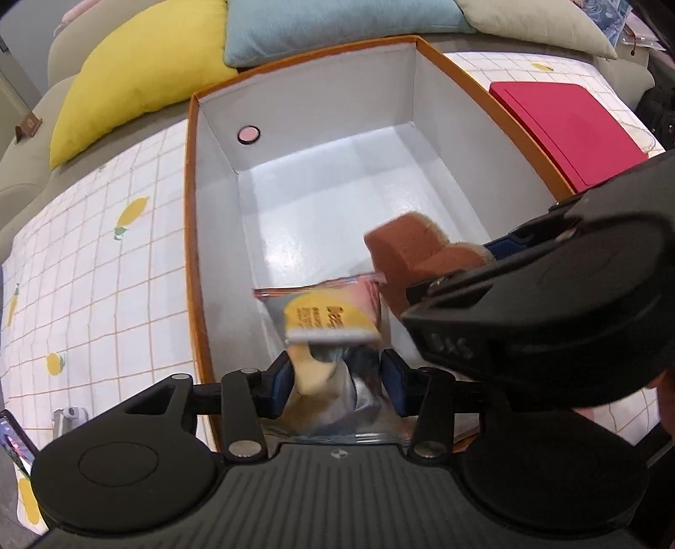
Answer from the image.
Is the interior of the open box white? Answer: Yes, the interior of the open box is white.
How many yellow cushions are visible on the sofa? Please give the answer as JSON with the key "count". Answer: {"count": 1}
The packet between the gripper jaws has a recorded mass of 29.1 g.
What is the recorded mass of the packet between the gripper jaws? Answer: The recorded mass of the packet is 29.1 g.
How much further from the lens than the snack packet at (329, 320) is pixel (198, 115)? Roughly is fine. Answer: 9 centimeters.
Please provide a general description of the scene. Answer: An open box with a brown rim stands on a cloth with a grid and lemon pattern, in front of a sofa with cushions. A packet is positioned between the dark jaws of a gripper, and a brown, fuzzy object is visible near another dark device. A flat, reddish-pink object lies beside the box.
